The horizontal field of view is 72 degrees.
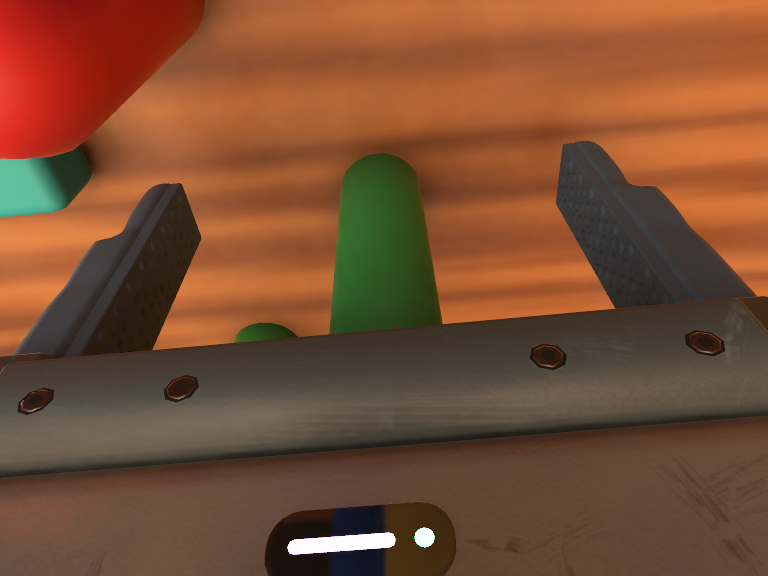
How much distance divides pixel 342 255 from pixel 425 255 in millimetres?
22

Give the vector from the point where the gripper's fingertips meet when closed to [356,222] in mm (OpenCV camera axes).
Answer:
(-4, 11, -13)

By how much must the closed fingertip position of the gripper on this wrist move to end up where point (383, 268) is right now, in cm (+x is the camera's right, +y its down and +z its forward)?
(0.3, 2.4, -3.3)

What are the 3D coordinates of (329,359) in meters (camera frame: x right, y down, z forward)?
(-0.008, 0.010, 0.075)

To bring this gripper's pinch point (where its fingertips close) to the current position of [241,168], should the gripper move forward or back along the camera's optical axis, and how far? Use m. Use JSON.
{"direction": "forward", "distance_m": 0.020}

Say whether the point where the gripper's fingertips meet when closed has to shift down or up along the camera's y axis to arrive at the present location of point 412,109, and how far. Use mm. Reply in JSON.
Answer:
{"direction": "up", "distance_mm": 28}

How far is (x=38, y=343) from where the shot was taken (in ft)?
0.341

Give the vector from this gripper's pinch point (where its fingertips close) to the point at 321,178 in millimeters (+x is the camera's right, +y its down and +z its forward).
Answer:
(-18, -9, 23)

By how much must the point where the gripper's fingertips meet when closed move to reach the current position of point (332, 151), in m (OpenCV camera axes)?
(-0.014, -0.017, 0.017)

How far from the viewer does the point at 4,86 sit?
0.078 meters

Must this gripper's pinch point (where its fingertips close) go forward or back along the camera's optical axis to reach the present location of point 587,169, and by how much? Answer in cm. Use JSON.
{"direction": "back", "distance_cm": 2.2}

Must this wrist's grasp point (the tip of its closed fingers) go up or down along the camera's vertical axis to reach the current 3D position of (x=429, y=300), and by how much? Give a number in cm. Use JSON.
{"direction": "down", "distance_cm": 3.2}

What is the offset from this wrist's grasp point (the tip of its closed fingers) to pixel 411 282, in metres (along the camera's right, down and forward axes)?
(0.010, 0.028, -0.035)

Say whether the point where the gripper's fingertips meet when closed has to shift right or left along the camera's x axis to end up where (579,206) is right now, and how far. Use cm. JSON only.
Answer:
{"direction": "right", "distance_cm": 5.5}

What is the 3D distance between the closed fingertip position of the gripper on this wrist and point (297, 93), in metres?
0.040

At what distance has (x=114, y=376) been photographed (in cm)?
7.7

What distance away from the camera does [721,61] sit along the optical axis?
163mm

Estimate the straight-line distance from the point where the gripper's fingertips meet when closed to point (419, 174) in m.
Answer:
0.030

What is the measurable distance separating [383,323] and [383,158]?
8.0 cm
